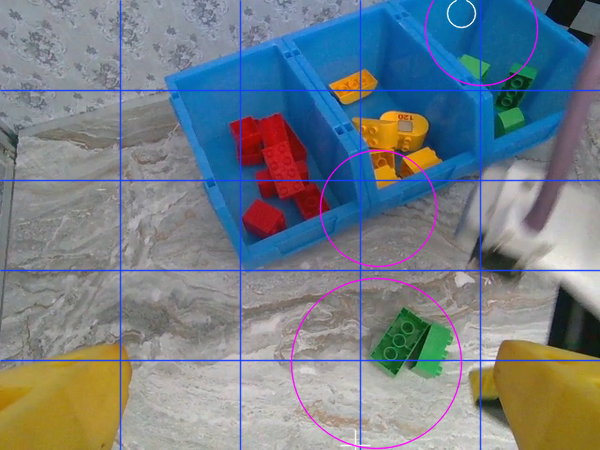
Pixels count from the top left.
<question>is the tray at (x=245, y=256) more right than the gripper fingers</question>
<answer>No.</answer>
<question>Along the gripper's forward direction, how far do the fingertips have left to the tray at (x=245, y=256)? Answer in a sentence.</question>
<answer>The along-axis distance from the fingertips to the tray at (x=245, y=256) works out to 26.1 cm.</answer>
